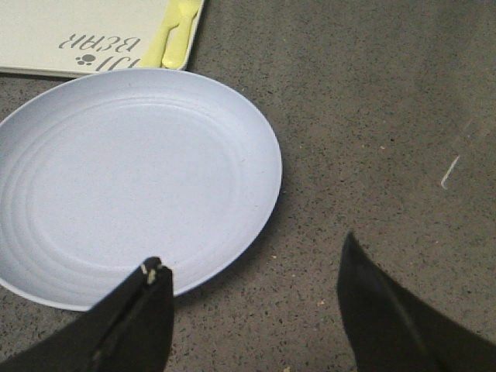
forward distance from fingertips along the tool axis to the plate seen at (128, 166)	8.0 in
the plate left or right of hand	left
